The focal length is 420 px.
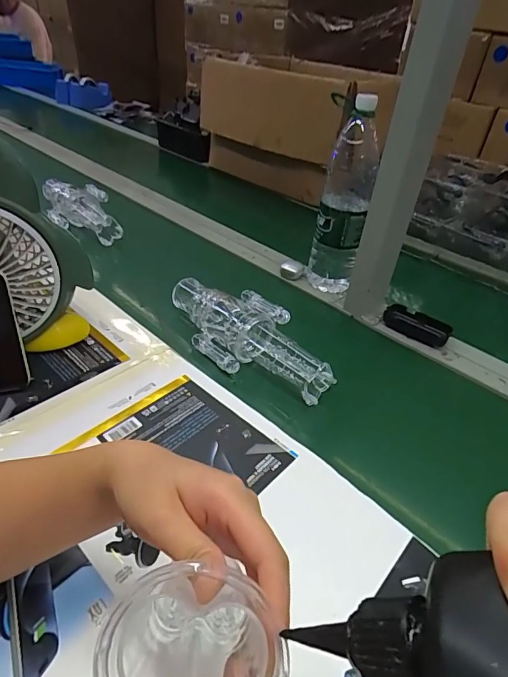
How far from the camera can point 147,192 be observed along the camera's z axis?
3.862ft

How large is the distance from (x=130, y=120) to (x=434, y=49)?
1.614 meters

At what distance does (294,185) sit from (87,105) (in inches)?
56.30

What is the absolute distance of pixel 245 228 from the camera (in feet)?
4.008

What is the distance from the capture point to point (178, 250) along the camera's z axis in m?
0.952

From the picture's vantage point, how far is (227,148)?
1.179 m

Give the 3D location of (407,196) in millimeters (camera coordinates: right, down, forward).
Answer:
(229, -213, 622)

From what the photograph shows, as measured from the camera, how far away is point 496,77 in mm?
1327

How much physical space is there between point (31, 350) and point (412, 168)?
587mm

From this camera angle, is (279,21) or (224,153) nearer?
(224,153)

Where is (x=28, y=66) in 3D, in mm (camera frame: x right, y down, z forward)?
(-1121, -1354, 2067)

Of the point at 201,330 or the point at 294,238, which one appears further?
the point at 294,238

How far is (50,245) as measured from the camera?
1.812 ft

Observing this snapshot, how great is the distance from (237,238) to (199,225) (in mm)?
103

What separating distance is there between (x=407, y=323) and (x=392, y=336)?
42 millimetres

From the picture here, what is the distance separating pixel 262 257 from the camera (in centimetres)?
87.7

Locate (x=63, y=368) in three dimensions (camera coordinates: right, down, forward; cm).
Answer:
(-26.4, 4.2, 57.5)

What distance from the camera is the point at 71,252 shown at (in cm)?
57.0

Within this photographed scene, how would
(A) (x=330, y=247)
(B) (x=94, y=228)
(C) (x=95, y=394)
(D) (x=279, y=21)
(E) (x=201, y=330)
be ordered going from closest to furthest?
1. (C) (x=95, y=394)
2. (E) (x=201, y=330)
3. (A) (x=330, y=247)
4. (B) (x=94, y=228)
5. (D) (x=279, y=21)

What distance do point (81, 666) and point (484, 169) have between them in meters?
1.188

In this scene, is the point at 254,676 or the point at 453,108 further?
the point at 453,108

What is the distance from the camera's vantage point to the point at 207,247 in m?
0.939

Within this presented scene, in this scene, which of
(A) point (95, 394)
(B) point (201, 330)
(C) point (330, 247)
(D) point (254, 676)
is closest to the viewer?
(D) point (254, 676)
